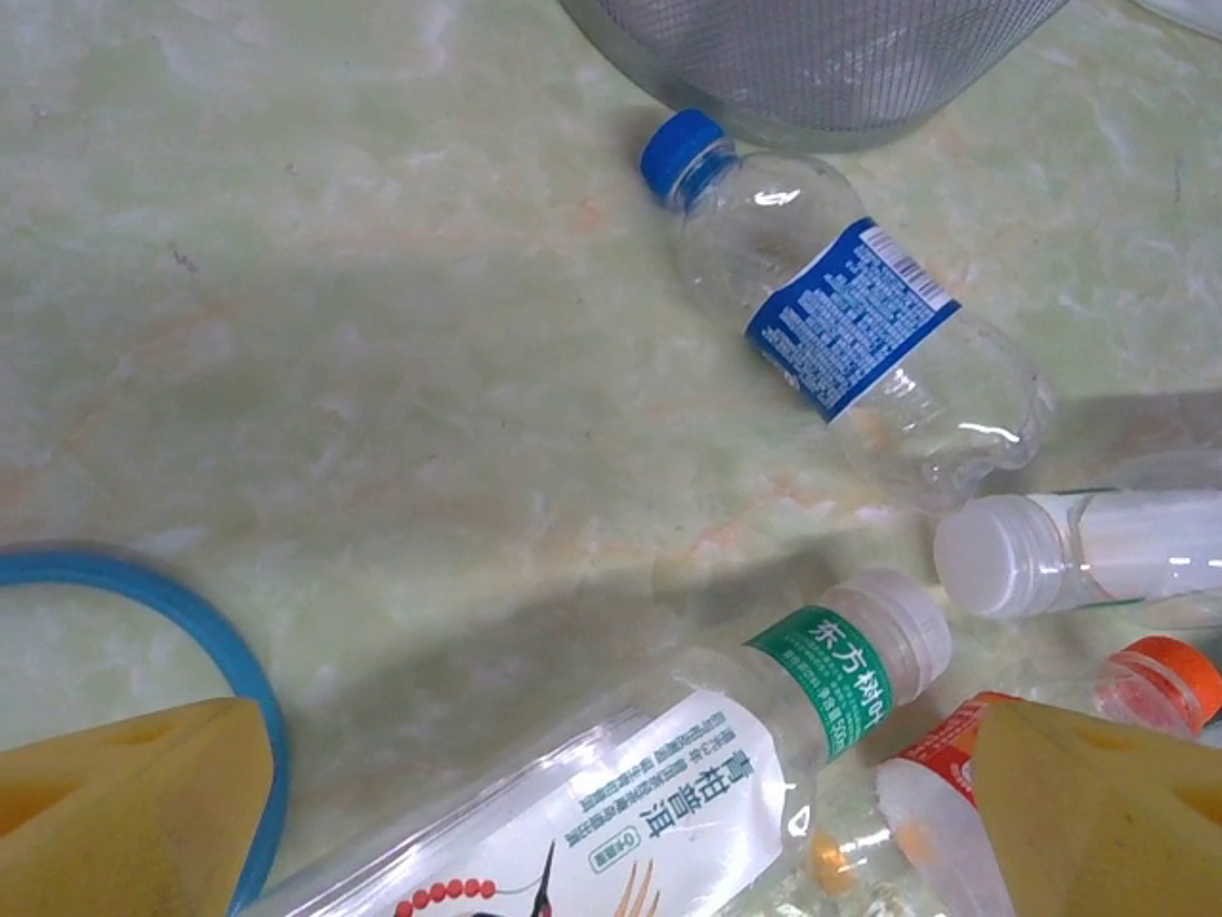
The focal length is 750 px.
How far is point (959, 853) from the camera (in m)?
0.202
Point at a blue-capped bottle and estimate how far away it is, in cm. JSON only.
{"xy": [930, 400], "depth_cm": 22.1}
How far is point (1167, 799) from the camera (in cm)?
6.6
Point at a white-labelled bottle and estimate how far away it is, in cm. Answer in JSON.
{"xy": [669, 793], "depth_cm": 17.5}
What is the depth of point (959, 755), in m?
0.214
